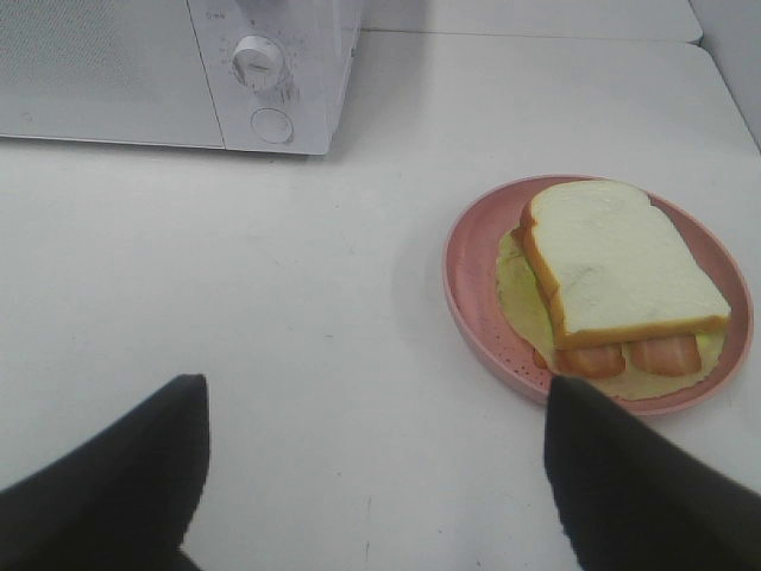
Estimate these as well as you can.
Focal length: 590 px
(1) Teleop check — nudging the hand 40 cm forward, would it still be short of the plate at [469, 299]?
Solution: No
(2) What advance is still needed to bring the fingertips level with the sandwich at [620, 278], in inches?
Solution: 9.9
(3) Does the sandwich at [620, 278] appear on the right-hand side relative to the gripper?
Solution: Yes
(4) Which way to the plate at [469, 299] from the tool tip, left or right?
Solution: right
